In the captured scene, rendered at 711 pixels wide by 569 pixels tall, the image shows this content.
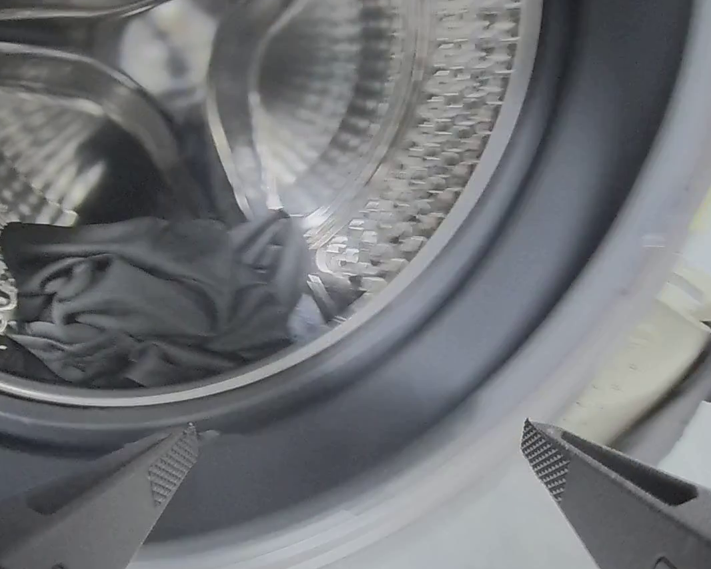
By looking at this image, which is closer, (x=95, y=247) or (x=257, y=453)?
(x=257, y=453)

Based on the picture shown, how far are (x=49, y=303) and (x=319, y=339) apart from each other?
167 millimetres

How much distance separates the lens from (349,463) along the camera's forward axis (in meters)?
0.135

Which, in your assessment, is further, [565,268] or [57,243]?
[57,243]

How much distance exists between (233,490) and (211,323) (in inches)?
3.79

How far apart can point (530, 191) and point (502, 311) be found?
0.051 m

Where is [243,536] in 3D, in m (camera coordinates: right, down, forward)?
(-0.043, 0.099, 0.115)

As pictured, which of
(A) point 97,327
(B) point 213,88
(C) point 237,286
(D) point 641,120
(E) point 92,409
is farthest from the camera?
(B) point 213,88

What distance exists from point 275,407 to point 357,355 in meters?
0.047

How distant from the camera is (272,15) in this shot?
239mm

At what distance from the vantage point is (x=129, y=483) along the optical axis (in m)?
0.067

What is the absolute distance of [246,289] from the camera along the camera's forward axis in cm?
22.4

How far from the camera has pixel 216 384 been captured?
172 millimetres

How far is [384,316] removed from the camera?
180 millimetres

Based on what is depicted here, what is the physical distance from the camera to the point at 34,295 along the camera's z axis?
0.557ft

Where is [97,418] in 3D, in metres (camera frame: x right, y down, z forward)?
(-0.119, 0.064, 0.133)

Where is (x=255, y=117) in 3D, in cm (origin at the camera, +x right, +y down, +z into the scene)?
(-9.2, -15.2, 28.6)

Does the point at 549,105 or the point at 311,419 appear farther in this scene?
the point at 311,419

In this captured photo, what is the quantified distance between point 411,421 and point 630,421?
1.388 feet

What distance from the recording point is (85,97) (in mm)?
215

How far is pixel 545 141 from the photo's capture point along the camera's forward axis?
0.122 meters

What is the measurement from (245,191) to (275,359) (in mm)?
201

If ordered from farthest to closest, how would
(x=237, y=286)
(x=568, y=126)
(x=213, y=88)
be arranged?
1. (x=213, y=88)
2. (x=237, y=286)
3. (x=568, y=126)
